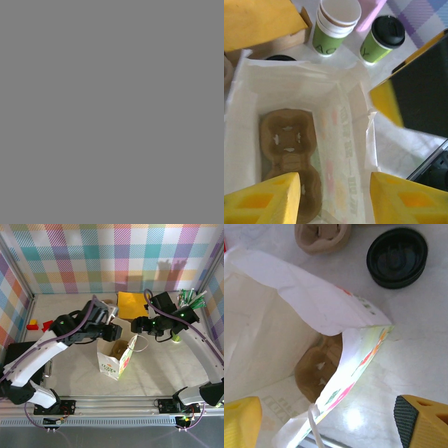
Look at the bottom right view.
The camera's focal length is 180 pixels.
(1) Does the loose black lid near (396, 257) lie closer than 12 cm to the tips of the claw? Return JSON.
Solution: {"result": false}
